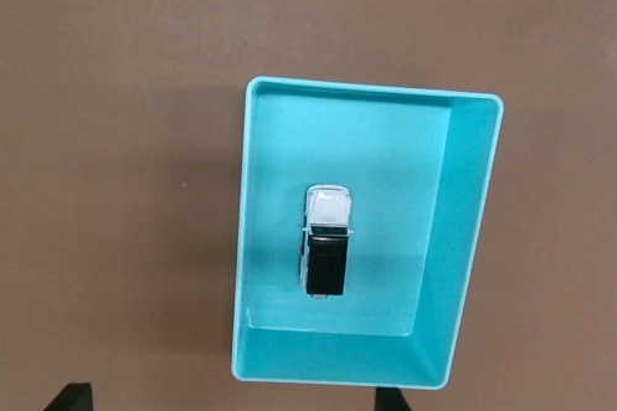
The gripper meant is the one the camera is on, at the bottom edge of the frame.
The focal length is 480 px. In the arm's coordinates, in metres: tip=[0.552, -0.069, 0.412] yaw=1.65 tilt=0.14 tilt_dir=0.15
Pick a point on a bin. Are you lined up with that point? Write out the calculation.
Bin: at (342, 359)
Spot straight below the gripper: (252, 183)
Offset right in the picture ≈ 0.102 m
Offset up in the picture ≈ -0.204 m
Picture right, in the arm's axes = (cos(yaw), sin(yaw)) = (cos(1.65), sin(1.65)) = (-0.079, 0.997)
Picture up, in the arm's axes = (-sin(yaw), cos(yaw)) = (-0.997, -0.079)
Move = offset right × picture right + offset up × picture up = 0.102 × (-0.079, 0.997) + (-0.204) × (-0.997, -0.079) = (0.195, 0.118) m
New position = tip + move = (0.552, -0.069) + (0.195, 0.118) = (0.747, 0.049) m
Length of the move = √(0.195² + 0.118²) = 0.228 m
Lined up (within 0.02 m)? 0.228 ≥ 0.02, so no
